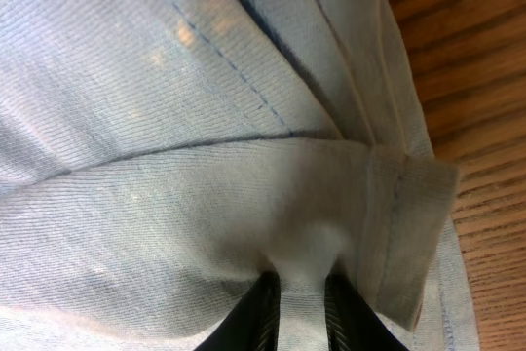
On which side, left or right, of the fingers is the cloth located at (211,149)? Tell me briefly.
Left, as far as I can tell.
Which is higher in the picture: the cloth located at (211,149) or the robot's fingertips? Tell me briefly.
In the picture, the cloth located at (211,149) appears higher than the robot's fingertips.
